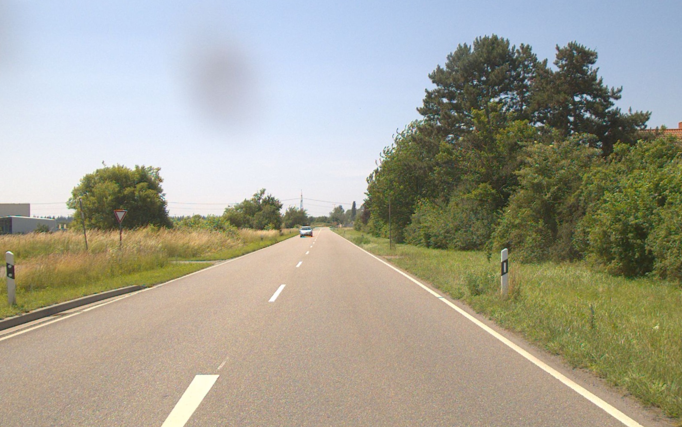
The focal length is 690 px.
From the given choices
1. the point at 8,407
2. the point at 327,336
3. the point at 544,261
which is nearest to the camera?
the point at 8,407

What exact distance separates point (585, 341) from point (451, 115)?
42588mm

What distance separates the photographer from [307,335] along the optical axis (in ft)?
31.6

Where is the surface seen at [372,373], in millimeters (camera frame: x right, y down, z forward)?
(329, 1582, 7204)

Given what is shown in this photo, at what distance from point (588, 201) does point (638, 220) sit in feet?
12.3

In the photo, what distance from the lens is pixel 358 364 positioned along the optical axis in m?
7.66

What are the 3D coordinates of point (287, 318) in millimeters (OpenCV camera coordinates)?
(-869, 1631, 11269)

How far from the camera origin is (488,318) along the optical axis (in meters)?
11.4

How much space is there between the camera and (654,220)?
1747cm

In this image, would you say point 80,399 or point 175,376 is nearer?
point 80,399

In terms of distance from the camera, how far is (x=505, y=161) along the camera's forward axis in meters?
35.5

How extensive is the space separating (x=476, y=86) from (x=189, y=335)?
4678cm

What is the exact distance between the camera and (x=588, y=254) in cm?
2151

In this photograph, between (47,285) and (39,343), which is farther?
(47,285)

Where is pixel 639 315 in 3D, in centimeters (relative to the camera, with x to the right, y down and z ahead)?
(488, 159, 1127)

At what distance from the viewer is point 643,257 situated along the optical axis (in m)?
17.7

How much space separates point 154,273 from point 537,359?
1815 centimetres

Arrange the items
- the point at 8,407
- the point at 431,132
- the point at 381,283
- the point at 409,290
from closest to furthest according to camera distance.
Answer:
the point at 8,407 < the point at 409,290 < the point at 381,283 < the point at 431,132

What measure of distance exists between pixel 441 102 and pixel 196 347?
44.3 meters

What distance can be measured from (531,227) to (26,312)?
735 inches

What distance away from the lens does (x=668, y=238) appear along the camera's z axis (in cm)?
1645

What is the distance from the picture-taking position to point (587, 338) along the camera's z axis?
8.42m

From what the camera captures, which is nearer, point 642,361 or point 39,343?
point 642,361
